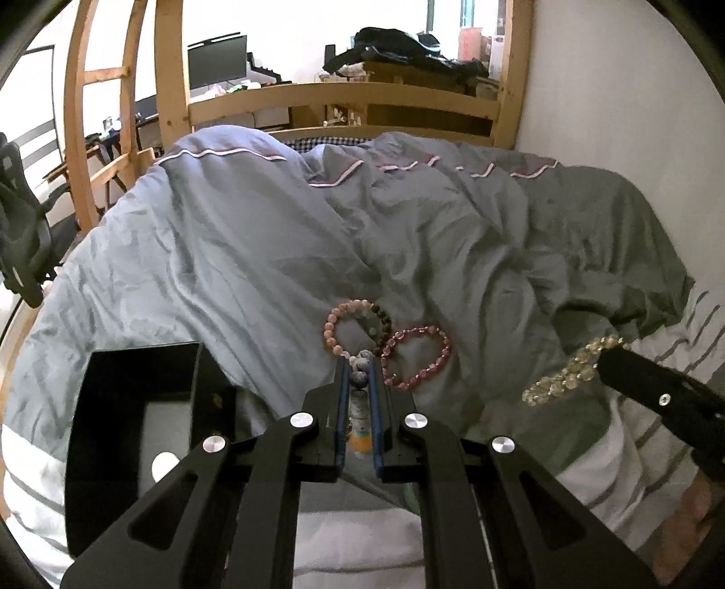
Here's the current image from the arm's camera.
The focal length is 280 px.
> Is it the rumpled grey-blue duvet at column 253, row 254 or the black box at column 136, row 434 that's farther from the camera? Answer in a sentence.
Between the rumpled grey-blue duvet at column 253, row 254 and the black box at column 136, row 434, the object deeper in the scene is the rumpled grey-blue duvet.
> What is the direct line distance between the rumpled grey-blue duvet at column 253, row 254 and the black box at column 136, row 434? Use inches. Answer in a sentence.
Taking depth into account, the rumpled grey-blue duvet at column 253, row 254 and the black box at column 136, row 434 are 8 inches apart.
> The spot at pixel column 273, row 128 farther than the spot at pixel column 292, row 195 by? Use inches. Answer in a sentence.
Seen from the camera, the spot at pixel column 273, row 128 lies further off than the spot at pixel column 292, row 195 by about 47 inches.
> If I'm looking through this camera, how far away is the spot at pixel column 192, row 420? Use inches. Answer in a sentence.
From the viewpoint of this photo, the spot at pixel column 192, row 420 is 5 inches away.
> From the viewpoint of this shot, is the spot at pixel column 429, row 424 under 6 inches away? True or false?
True.
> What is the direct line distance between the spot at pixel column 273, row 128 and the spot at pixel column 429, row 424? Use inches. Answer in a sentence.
The real-world distance between the spot at pixel column 273, row 128 and the spot at pixel column 429, row 424 is approximately 76 inches.
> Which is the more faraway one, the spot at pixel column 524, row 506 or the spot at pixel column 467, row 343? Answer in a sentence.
Of the spot at pixel column 524, row 506 and the spot at pixel column 467, row 343, the more remote from the camera is the spot at pixel column 467, row 343.
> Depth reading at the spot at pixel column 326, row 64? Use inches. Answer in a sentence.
Relative to the camera, the spot at pixel column 326, row 64 sits at a depth of 30 inches.
